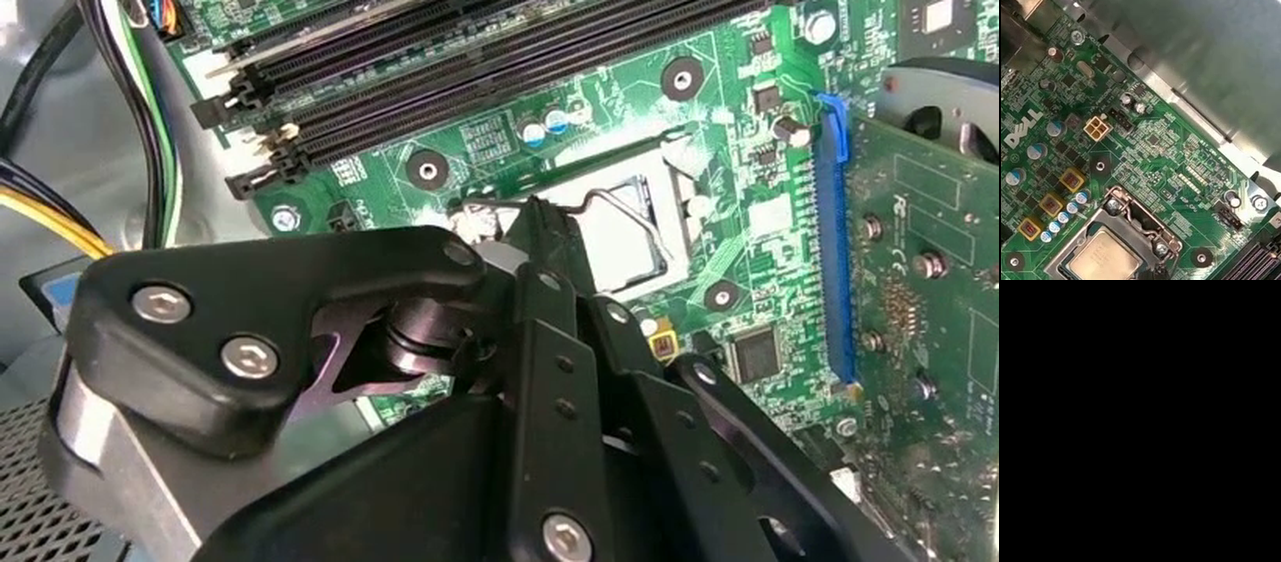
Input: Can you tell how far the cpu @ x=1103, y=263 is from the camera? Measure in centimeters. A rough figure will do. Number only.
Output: 18
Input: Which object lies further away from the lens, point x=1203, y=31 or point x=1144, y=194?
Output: point x=1144, y=194
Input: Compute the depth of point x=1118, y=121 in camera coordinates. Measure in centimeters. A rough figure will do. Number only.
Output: 18
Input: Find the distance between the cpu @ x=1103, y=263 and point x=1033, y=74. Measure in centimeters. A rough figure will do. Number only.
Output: 11
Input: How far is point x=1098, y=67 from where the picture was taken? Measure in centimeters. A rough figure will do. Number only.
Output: 18
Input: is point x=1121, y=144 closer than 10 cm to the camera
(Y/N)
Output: N
